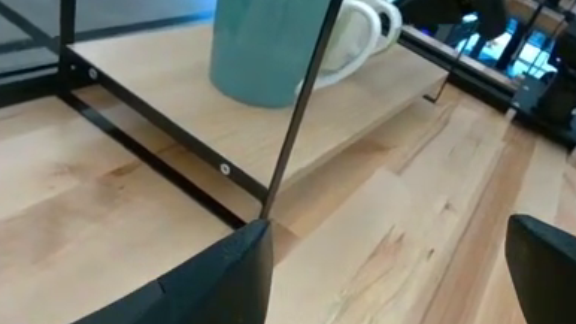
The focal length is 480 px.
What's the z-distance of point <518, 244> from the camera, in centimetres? Approximately 10 cm.
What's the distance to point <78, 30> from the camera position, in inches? About 85 in from the camera.
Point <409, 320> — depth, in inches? The depth is 12 in.
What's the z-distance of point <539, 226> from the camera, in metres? About 0.09 m from the camera.
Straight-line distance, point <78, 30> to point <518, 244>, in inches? roughly 92 in
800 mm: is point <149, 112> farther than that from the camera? no
